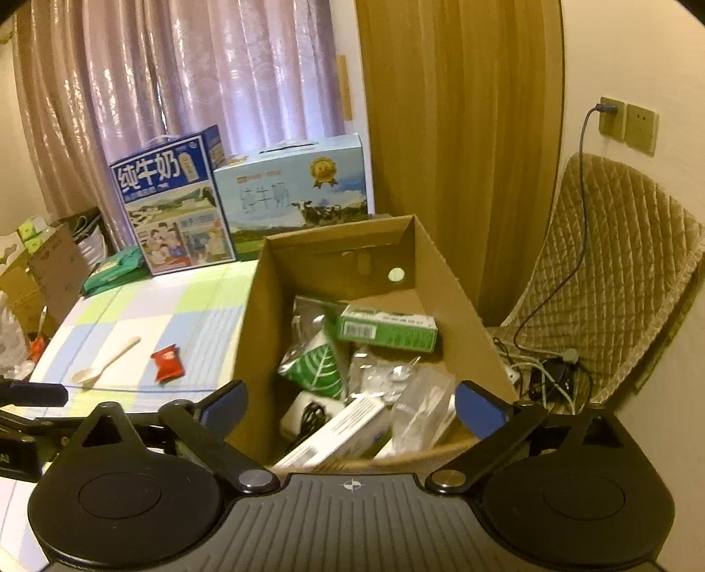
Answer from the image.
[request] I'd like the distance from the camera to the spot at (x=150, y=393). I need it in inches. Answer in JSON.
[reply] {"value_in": 16.1}
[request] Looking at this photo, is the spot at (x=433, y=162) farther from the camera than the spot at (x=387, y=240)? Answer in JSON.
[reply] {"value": true}
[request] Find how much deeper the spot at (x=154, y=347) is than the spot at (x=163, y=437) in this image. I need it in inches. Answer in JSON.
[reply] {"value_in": 16.1}
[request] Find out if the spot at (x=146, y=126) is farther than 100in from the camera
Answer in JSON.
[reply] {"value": false}
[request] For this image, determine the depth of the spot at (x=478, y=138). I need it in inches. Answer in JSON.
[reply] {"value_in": 25.7}
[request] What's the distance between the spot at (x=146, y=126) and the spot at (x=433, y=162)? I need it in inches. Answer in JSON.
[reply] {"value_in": 54.0}
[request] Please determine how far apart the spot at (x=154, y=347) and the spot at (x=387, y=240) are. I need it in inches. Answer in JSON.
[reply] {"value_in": 16.4}
